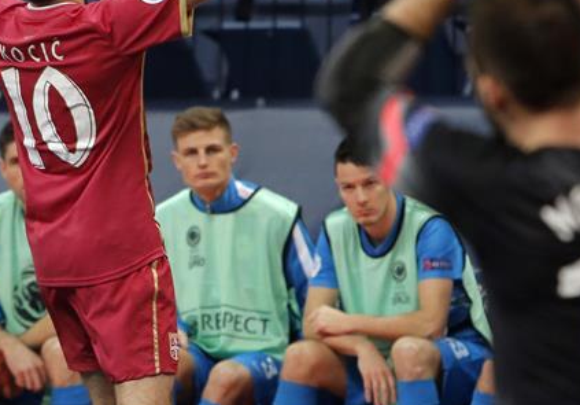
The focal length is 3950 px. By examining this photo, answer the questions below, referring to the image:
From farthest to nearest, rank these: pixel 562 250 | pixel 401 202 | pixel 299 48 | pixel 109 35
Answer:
pixel 299 48 > pixel 401 202 > pixel 109 35 > pixel 562 250

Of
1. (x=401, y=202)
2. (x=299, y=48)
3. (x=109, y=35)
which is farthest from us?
(x=299, y=48)

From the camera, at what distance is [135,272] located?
11.8 metres

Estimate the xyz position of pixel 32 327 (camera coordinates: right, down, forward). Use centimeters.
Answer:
(-116, 56, 1772)

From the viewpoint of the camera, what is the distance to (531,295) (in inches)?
236

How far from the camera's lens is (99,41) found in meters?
11.4

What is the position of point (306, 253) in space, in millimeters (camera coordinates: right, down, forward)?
(74, 229, 17842)

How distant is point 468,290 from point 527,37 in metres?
11.4

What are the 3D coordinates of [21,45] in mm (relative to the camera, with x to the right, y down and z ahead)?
(-787, -458, 11567)

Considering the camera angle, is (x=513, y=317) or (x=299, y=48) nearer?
(x=513, y=317)

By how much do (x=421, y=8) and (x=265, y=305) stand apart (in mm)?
11382

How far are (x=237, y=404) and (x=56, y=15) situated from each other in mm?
5653

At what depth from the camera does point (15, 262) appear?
18.0 m

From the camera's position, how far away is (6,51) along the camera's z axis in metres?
11.7

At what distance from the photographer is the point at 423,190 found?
6.15m

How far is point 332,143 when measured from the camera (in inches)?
773

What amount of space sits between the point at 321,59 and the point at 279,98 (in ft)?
1.02

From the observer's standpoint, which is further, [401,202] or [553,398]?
[401,202]

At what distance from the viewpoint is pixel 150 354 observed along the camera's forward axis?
1173 centimetres

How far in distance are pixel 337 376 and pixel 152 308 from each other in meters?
5.09

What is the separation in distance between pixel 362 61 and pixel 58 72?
5253 mm

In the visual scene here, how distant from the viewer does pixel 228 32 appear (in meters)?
21.0

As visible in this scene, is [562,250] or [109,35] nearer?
[562,250]
